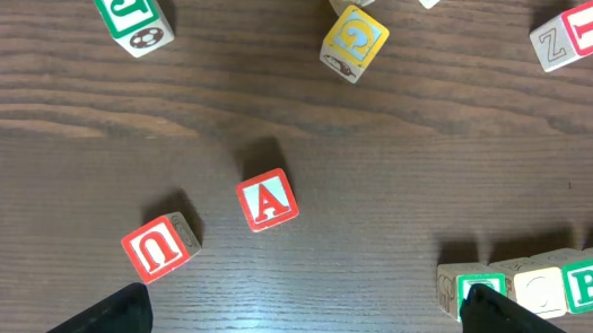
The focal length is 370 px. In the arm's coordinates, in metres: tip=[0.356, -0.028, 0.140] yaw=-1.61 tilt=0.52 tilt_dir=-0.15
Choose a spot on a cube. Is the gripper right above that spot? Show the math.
Cube: pixel (578, 33)
Where the gripper would land: (287, 239)
Offset right in the image ≈ 0.178 m
Offset up in the image ≈ 0.130 m
Image right, in the arm's axes = (cos(yaw), sin(yaw)) = (cos(-1.61), sin(-1.61)) = (-0.039, -0.999)
Image up, in the arm's axes = (-sin(yaw), cos(yaw)) = (0.999, -0.039)
Move = offset right × image right + offset up × image up = 0.178 × (-0.039, -0.999) + 0.130 × (0.999, -0.039) = (0.123, -0.183) m
Target = tip + move = (0.356, -0.028) + (0.123, -0.183) = (0.479, -0.211) m
Length of the move = √(0.123² + (-0.183)²) = 0.220 m
Lined up (within 0.02 m)? 0.220 ≥ 0.02, so no
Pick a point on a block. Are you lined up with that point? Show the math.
Block: pixel (141, 33)
Where the gripper would land: (287, 239)
Offset right in the image ≈ -0.090 m
Offset up in the image ≈ 0.126 m
Image right, in the arm's axes = (cos(yaw), sin(yaw)) = (cos(-1.61), sin(-1.61)) = (-0.039, -0.999)
Image up, in the arm's axes = (-sin(yaw), cos(yaw)) = (0.999, -0.039)
Move = offset right × image right + offset up × image up = -0.090 × (-0.039, -0.999) + 0.126 × (0.999, -0.039) = (0.129, 0.085) m
Target = tip + move = (0.356, -0.028) + (0.129, 0.085) = (0.485, 0.057) m
Length of the move = √(0.129² + 0.085²) = 0.154 m
Lined up (within 0.02 m)? 0.154 ≥ 0.02, so no
